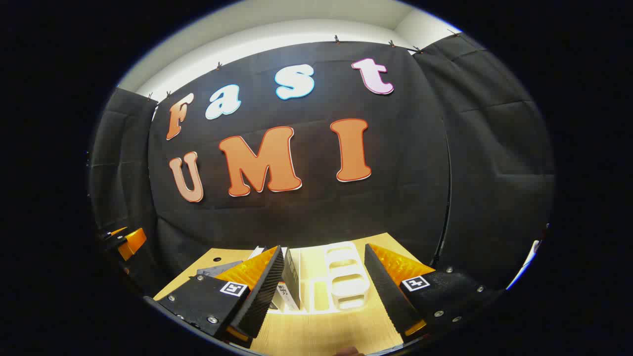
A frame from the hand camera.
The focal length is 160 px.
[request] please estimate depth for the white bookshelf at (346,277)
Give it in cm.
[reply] Approx. 35.6 cm.
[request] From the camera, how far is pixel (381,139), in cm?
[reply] Approx. 66.4 cm.
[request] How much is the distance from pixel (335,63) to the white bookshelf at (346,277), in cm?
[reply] Approx. 97.8 cm.
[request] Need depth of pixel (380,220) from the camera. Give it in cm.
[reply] Approx. 78.6 cm.
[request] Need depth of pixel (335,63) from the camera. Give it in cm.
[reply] Approx. 55.8 cm.
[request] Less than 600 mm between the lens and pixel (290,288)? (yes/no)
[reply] Yes.
